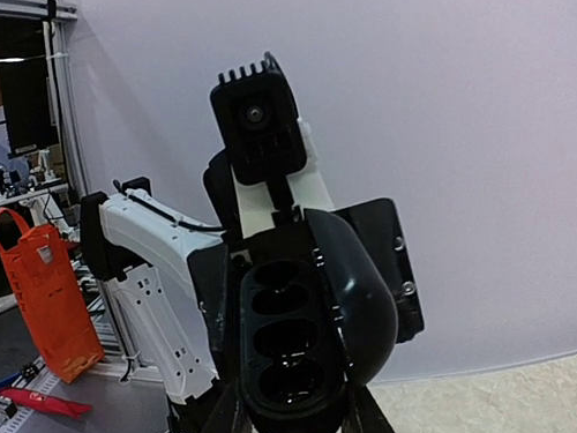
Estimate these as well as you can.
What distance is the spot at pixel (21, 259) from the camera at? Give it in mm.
637 mm
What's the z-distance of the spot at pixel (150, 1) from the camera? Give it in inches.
21.6 in
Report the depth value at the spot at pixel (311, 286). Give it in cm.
10.6 cm
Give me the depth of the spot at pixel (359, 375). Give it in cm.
7.9 cm
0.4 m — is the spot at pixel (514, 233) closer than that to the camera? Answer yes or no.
No
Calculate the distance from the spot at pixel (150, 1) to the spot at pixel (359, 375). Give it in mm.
653 mm
